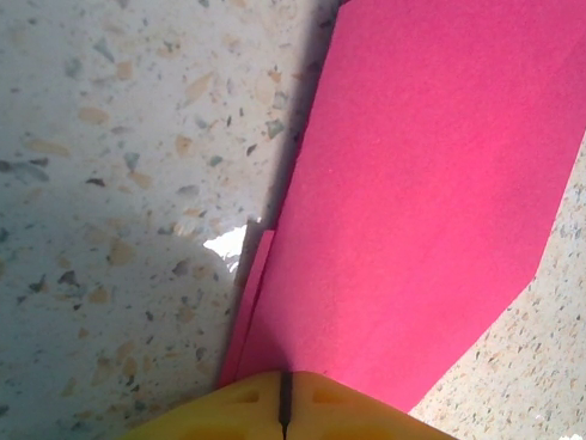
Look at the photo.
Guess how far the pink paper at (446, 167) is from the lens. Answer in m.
0.100 m.
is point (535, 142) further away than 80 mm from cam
Yes.
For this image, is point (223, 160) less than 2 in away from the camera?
No.
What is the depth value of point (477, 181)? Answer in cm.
10.9 cm.
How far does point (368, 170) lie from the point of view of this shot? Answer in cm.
8.6 cm.
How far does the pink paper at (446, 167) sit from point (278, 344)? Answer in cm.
5.1 cm.
